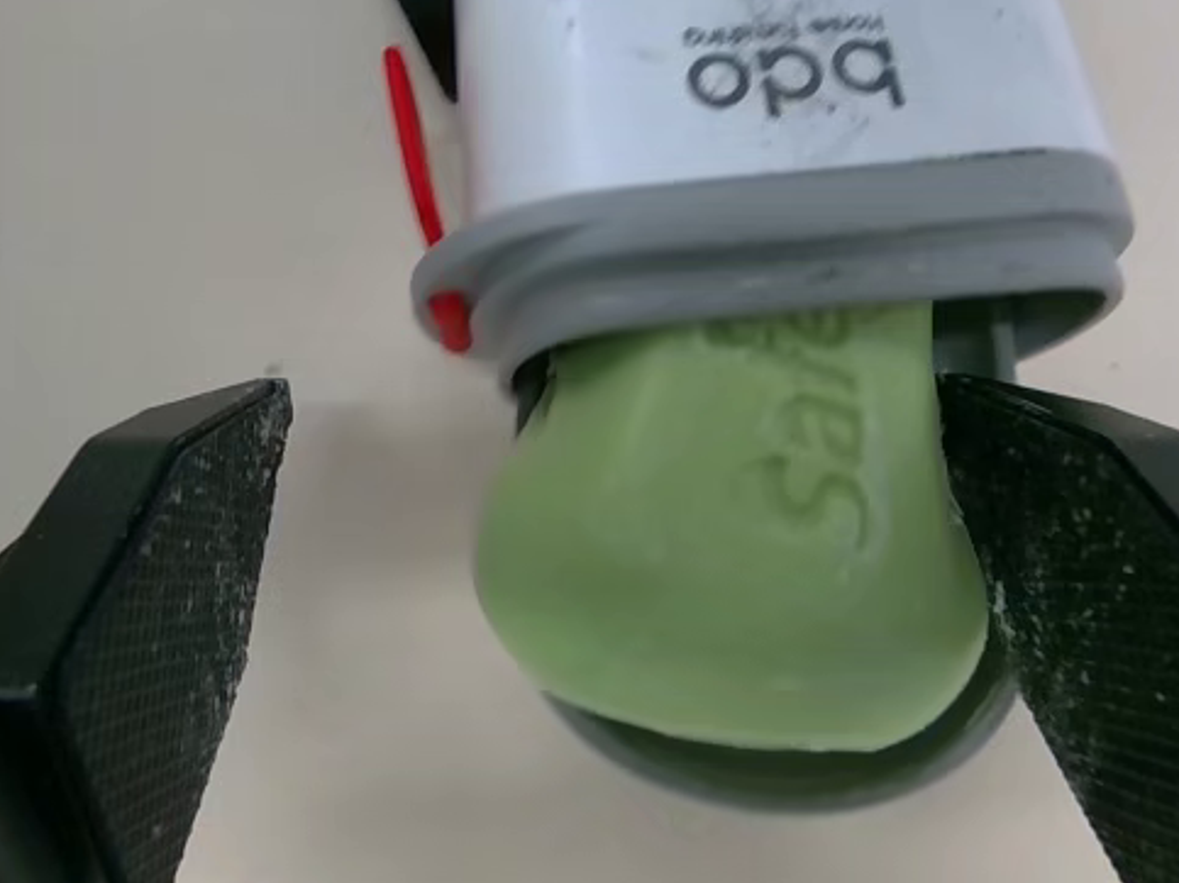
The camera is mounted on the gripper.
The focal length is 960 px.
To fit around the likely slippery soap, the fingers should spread 1.7 in.
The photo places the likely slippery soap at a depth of 3.2 in.
